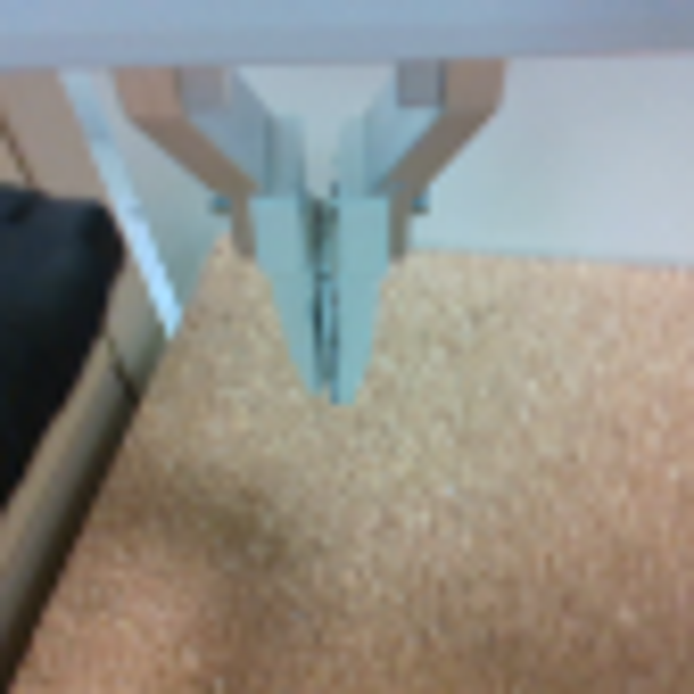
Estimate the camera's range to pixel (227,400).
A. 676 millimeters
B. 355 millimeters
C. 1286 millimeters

B

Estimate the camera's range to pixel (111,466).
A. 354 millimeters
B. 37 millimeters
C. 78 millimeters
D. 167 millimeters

A

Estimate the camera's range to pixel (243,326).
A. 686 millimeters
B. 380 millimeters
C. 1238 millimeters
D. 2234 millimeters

B

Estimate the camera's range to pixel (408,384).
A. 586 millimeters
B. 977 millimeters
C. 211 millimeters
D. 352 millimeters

D

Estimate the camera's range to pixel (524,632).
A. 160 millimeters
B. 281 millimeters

B

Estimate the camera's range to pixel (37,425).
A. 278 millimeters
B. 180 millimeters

B

